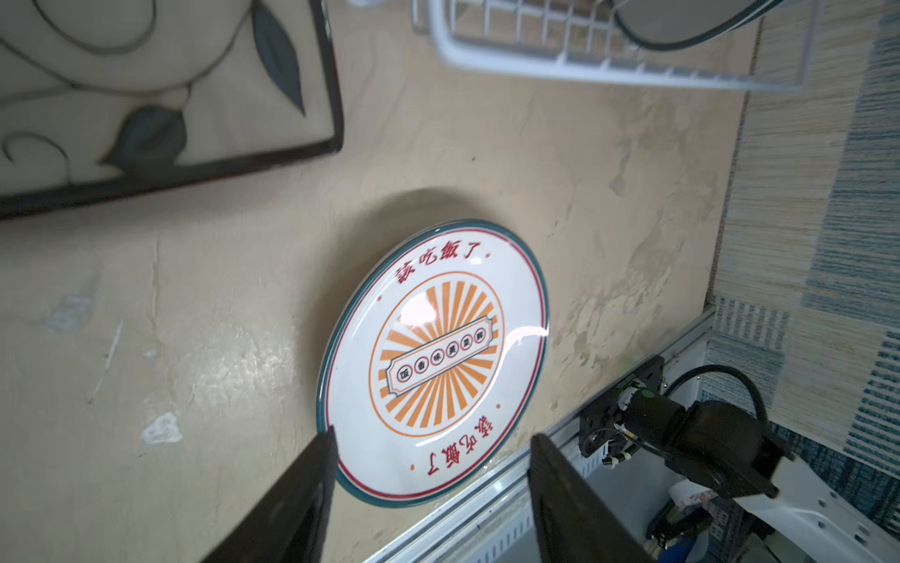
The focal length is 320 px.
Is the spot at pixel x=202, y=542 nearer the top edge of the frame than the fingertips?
No.
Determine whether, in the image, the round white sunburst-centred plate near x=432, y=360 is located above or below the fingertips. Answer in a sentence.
The round white sunburst-centred plate near x=432, y=360 appears above the fingertips in the image.
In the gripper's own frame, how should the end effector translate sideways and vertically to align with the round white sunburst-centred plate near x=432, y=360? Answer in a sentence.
The sideways and vertical offset from the gripper's axis to the round white sunburst-centred plate near x=432, y=360 is 0.2 cm to the left and 7.0 cm down.
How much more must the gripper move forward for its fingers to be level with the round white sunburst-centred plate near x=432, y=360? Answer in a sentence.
To be level with the round white sunburst-centred plate near x=432, y=360, the gripper must still advance 11.8 cm.
